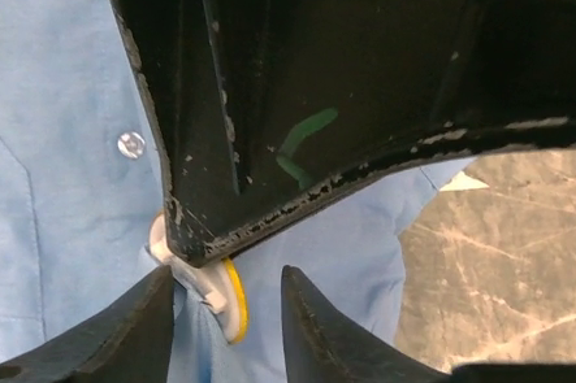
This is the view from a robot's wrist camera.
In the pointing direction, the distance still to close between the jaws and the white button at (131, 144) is 0.090 meters.
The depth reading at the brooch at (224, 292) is 0.134 meters.
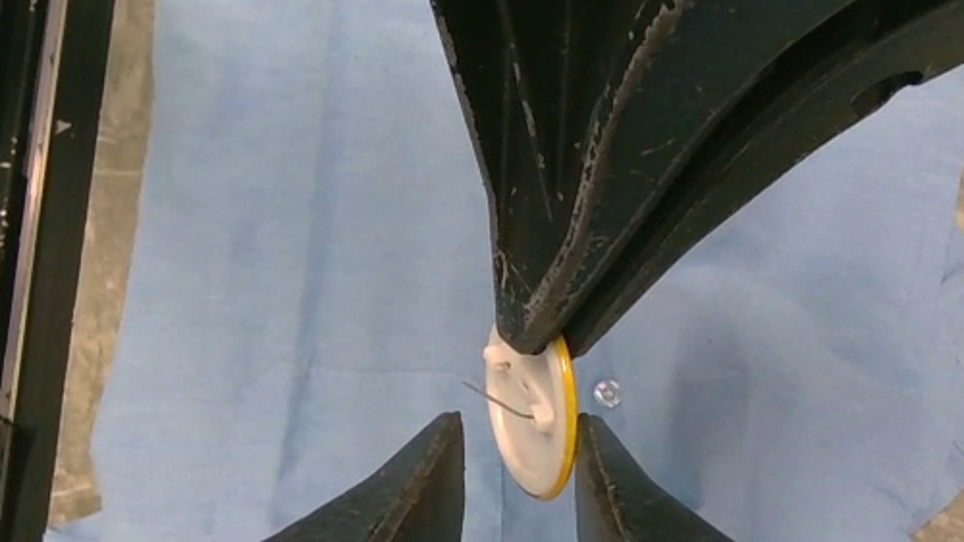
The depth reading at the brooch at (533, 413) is 0.151 meters.
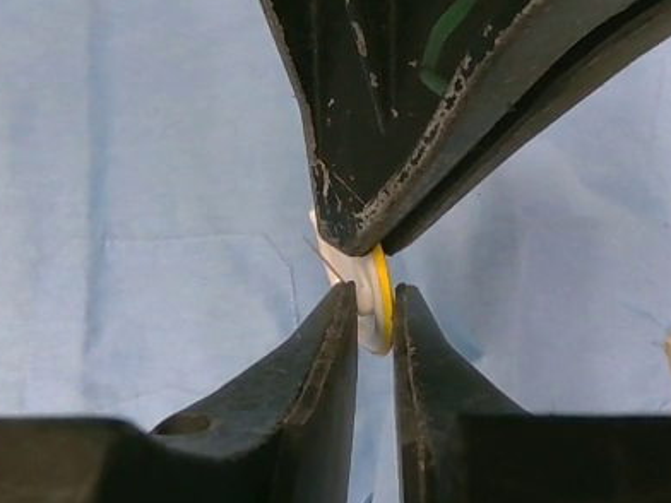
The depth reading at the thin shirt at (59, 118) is 0.310 meters.
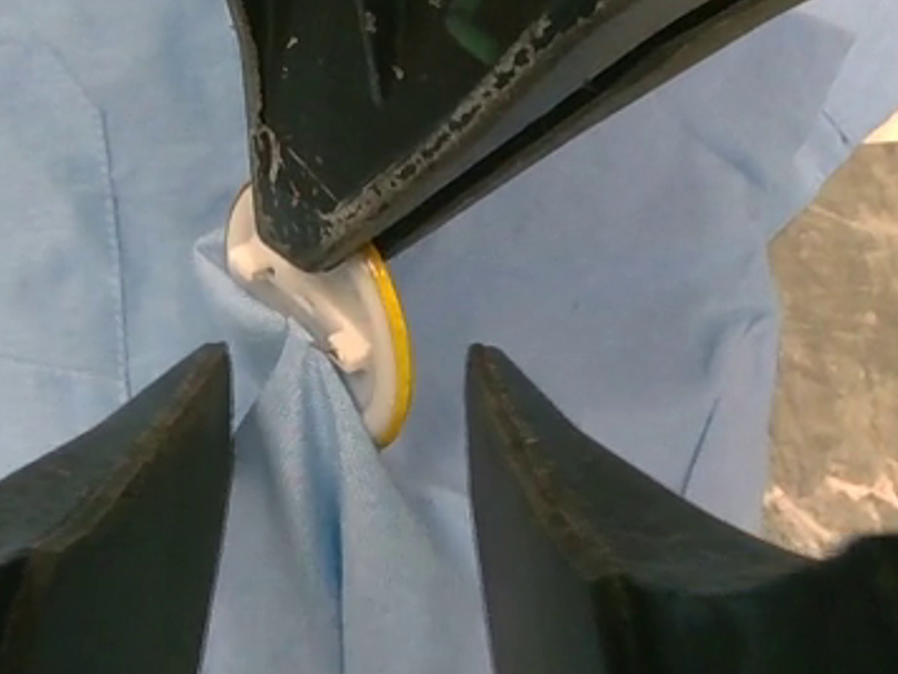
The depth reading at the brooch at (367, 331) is 0.132 meters.
